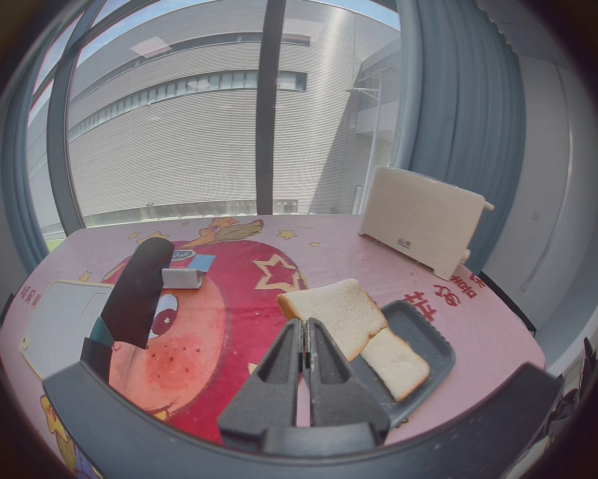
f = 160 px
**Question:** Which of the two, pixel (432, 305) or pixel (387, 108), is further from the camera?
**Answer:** pixel (387, 108)

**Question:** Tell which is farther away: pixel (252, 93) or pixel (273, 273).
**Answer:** pixel (252, 93)

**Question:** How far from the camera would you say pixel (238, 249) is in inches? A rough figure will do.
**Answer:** 12

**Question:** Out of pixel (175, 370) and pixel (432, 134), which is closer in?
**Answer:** pixel (175, 370)

